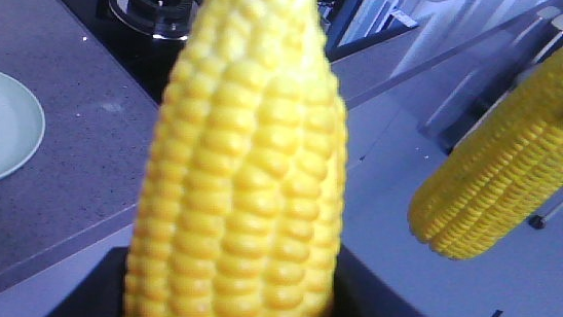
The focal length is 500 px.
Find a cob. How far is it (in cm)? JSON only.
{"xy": [504, 170], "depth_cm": 25.3}
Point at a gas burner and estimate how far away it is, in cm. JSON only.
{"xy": [157, 6], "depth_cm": 84.9}
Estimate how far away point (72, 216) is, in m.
0.582
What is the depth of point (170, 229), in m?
0.090
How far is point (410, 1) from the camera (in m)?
1.253
